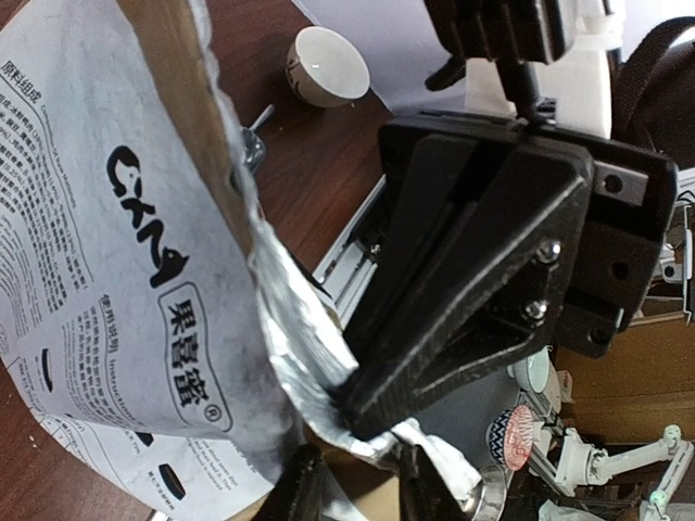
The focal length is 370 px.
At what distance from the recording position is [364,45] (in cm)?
55.1

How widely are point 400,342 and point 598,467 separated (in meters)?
0.939

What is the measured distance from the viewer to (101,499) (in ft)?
0.716

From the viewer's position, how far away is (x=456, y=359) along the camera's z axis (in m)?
0.091

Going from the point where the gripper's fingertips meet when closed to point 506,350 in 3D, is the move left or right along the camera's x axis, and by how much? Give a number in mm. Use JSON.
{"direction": "right", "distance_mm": 42}

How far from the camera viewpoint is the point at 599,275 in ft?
0.322

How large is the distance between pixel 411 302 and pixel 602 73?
0.086 meters

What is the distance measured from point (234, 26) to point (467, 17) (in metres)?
0.461

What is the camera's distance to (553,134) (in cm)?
9.6

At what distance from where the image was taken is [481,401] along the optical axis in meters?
0.570

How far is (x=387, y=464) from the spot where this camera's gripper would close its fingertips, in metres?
0.013

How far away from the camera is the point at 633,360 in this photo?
2033mm

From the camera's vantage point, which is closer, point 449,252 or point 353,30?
point 449,252

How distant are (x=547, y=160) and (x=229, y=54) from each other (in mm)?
442

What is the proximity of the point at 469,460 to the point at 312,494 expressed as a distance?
0.555 metres

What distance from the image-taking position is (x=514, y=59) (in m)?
0.074

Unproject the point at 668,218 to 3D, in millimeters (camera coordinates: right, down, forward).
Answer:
(89, -15, 78)

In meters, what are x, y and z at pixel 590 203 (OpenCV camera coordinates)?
(0.072, -0.021, 0.096)

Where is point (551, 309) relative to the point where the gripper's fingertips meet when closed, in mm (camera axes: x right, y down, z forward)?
(57, -41, 6)

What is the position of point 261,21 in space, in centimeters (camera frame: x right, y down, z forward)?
(-13.6, -35.6, 42.5)

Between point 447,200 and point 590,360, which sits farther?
point 590,360

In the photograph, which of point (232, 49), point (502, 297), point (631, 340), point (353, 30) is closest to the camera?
point (502, 297)

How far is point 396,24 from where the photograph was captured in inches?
19.75

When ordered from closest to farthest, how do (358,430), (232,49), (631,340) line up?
(358,430)
(232,49)
(631,340)

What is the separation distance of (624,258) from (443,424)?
1.546ft

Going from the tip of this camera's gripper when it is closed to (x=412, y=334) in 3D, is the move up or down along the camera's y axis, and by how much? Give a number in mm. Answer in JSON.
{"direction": "up", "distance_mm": 40}

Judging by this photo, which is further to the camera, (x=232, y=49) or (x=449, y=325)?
(x=232, y=49)
